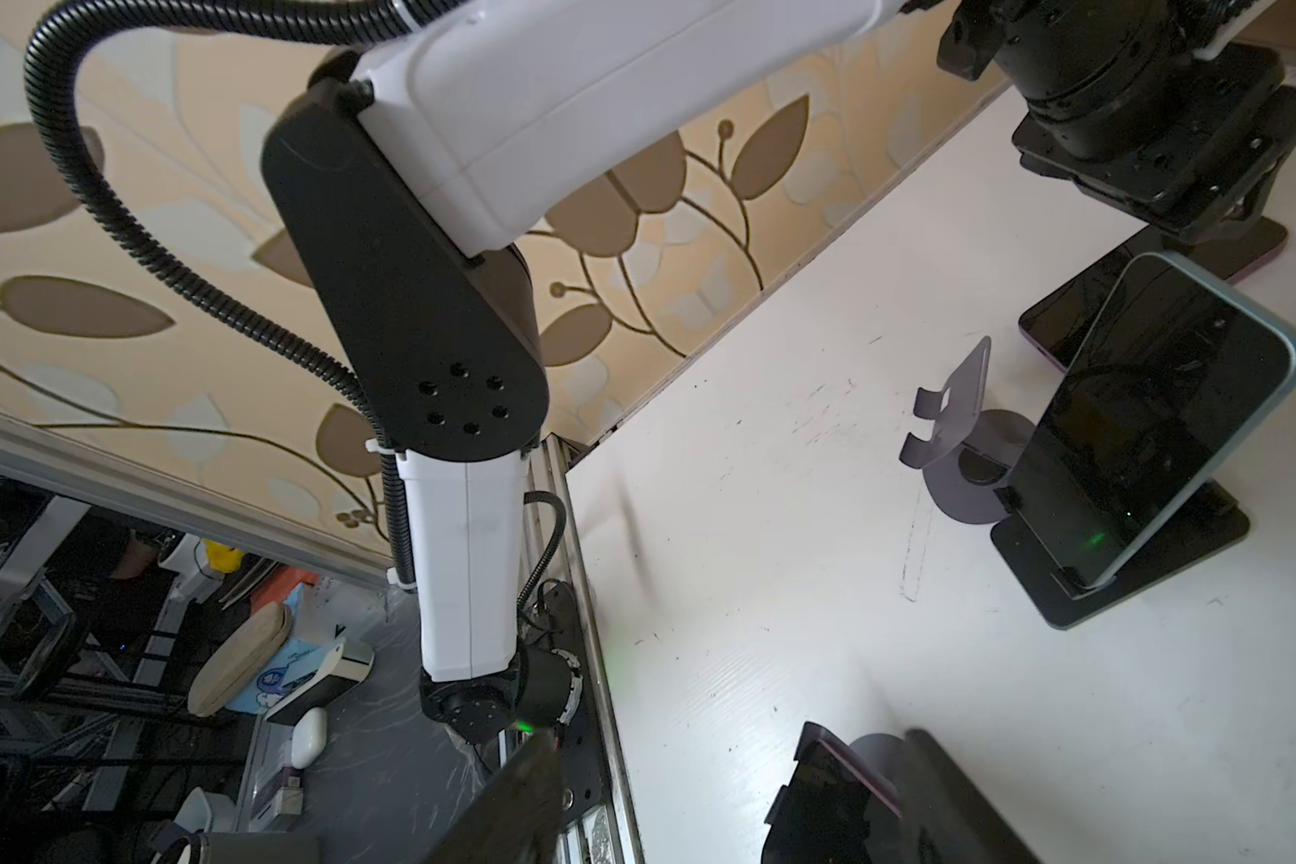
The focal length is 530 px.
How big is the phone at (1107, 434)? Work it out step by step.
True size ≈ 14.3 cm
Edge pixels: (1025, 522), (1240, 294)
Size in the image = √((1240 - 1025)² + (522 - 294)²) = 313 px
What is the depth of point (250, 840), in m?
0.531
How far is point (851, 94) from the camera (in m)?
0.535
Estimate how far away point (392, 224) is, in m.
0.180
